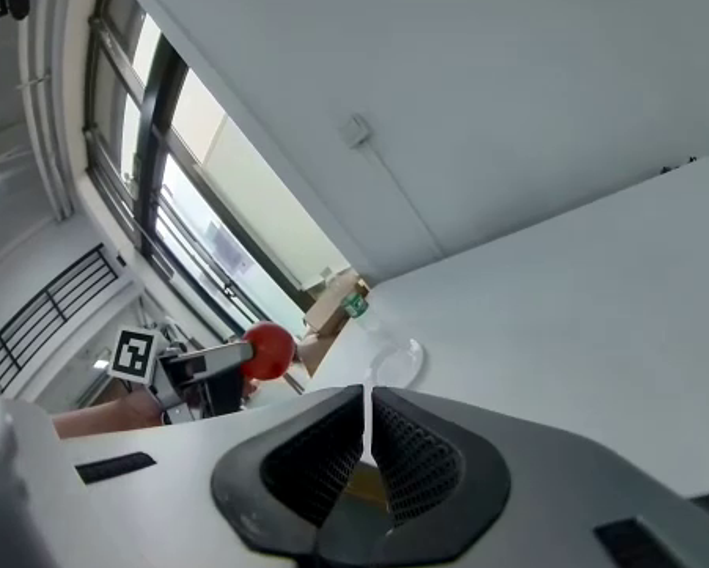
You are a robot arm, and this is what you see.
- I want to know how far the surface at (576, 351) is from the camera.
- 8.9 inches.
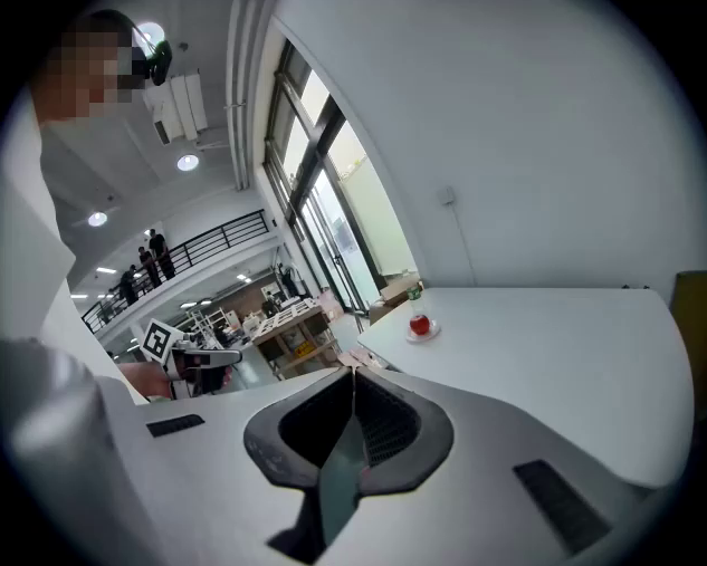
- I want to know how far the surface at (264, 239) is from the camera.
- 155.3 inches.
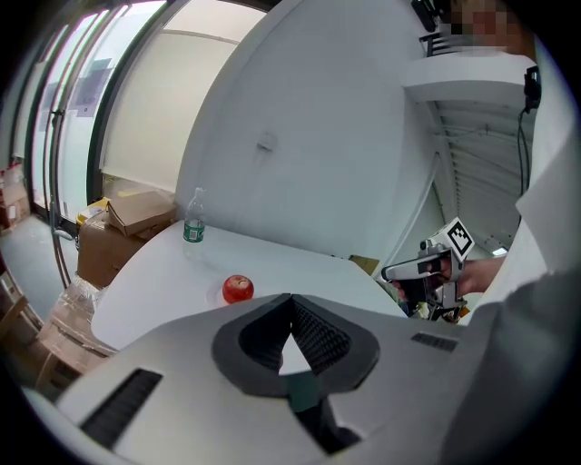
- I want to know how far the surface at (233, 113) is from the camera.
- 19.0 inches.
